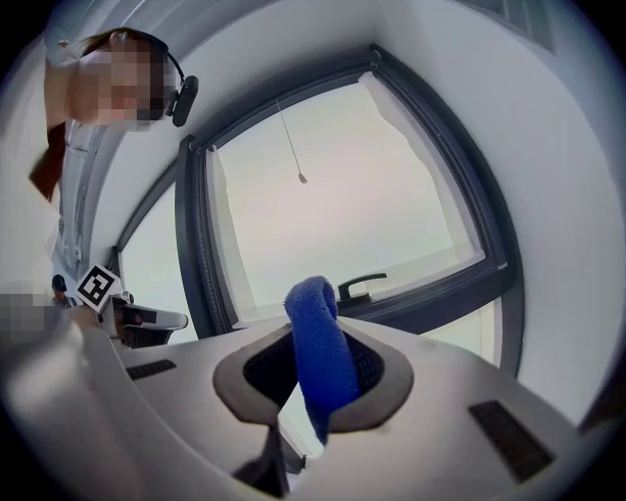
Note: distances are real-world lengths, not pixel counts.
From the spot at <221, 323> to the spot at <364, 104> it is 87.6 cm.
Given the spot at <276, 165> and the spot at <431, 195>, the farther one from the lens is the spot at <276, 165>.
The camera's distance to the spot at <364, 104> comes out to 38.4 cm.
